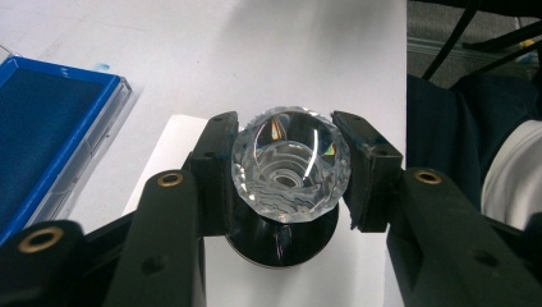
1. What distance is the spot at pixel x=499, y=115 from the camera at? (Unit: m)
~0.255 m
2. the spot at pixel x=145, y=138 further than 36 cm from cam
no
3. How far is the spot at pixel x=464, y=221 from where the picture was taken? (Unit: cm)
~6.1 cm
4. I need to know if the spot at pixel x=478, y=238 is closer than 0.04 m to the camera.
no
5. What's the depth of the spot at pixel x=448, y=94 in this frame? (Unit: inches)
~11.5 in
